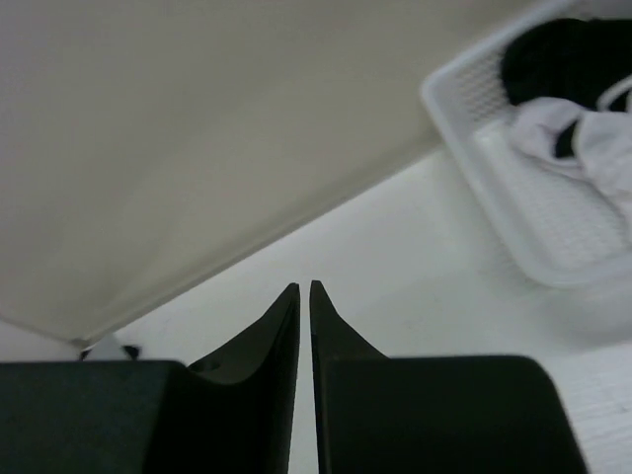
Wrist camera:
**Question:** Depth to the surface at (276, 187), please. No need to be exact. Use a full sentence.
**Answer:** The camera sees the surface at (276, 187) at a depth of 62 cm.

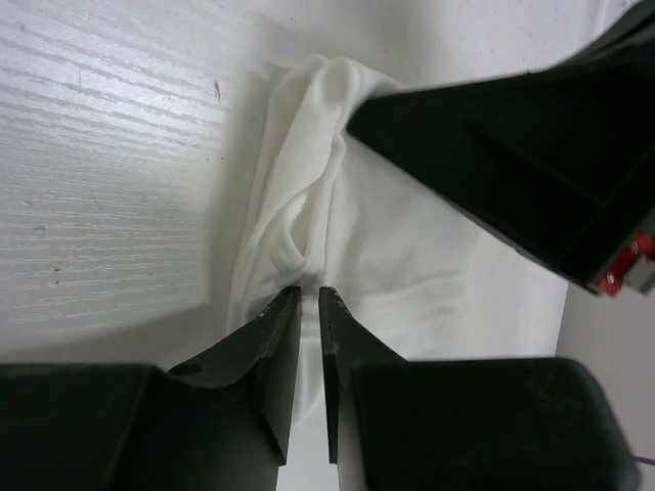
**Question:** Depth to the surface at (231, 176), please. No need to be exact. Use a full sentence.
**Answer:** The camera sees the surface at (231, 176) at a depth of 13 cm.

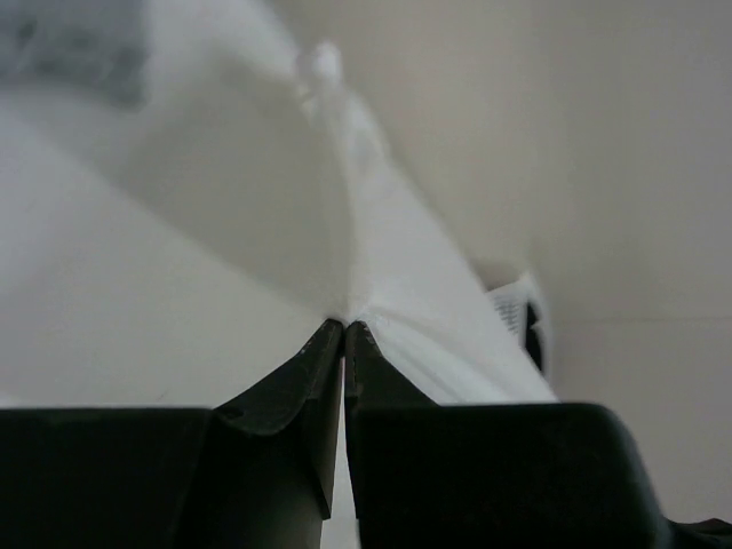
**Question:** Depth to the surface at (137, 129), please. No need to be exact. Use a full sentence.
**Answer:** The camera sees the surface at (137, 129) at a depth of 31 cm.

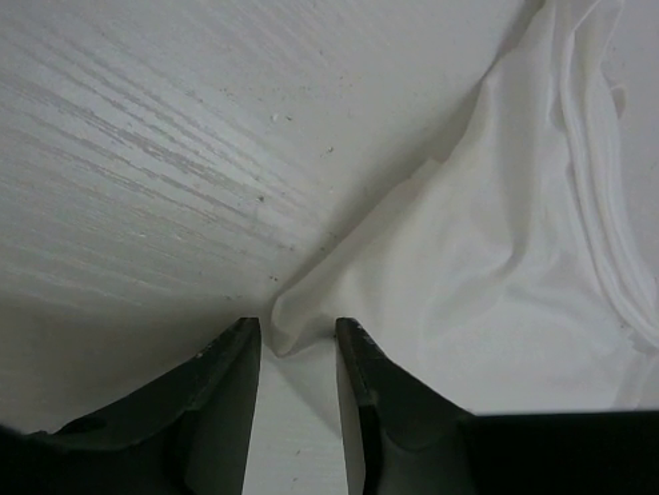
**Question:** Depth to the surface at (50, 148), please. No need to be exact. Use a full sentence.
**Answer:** The camera sees the surface at (50, 148) at a depth of 11 cm.

